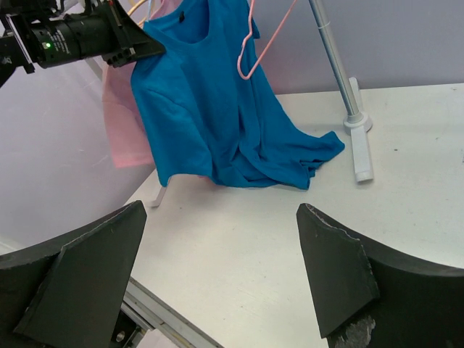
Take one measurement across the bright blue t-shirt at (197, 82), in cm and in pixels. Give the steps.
True span ≈ 41.3 cm
Edge pixels: (155, 19), (266, 185)
Span in the image = √((266 - 155)² + (185 - 19)²) = 200 px
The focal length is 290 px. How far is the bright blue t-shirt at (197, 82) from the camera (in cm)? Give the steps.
Distance from the camera = focal length · true span / span in the image = 290 · 41.3 / 200 = 59.9 cm
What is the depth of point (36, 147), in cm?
74.5
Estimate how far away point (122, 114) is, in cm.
54.2
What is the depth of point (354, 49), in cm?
70.7
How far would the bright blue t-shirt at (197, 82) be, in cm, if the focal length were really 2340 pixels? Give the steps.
Distance from the camera = focal length · true span / span in the image = 2340 · 41.3 / 200 = 483.2 cm
